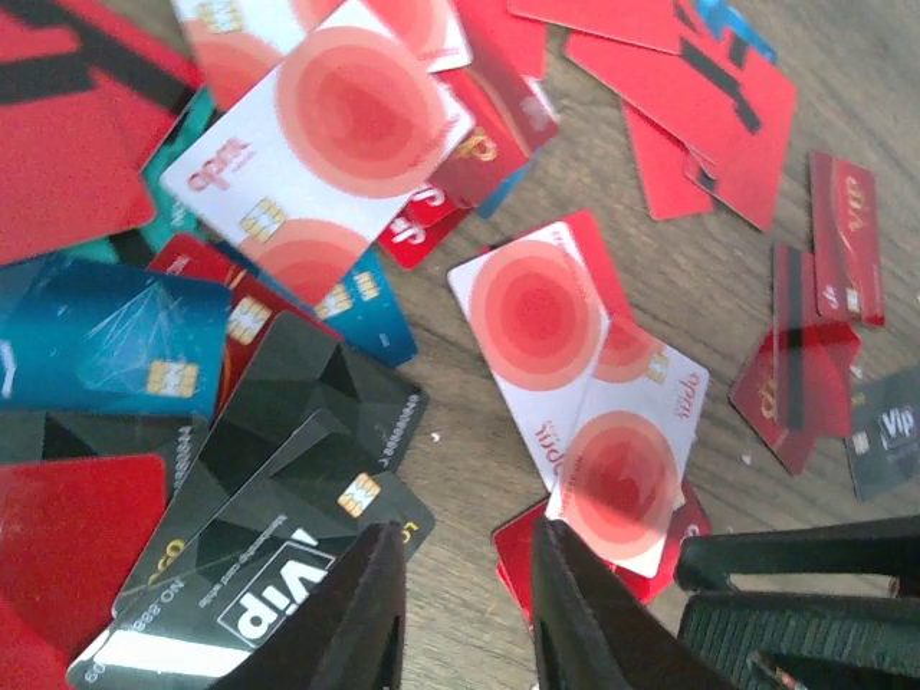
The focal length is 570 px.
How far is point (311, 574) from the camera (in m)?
0.157
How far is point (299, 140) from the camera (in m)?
0.168
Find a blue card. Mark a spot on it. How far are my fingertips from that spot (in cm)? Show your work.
Where the fingertips would meet: at (469, 555), depth ≈ 9.5 cm
Blue card: at (101, 338), depth ≈ 13.9 cm
Forward = object depth − fingertip depth = 13.9 − 9.5 = 4.4 cm
Right of the fingertips ≈ -9.1 cm
Down from the fingertips ≈ -3.8 cm
Distance = √(forward² + right² + down²) = √(4.4² + (-9.1)² + (-3.8)²) = 10.8 cm
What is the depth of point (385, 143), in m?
0.179
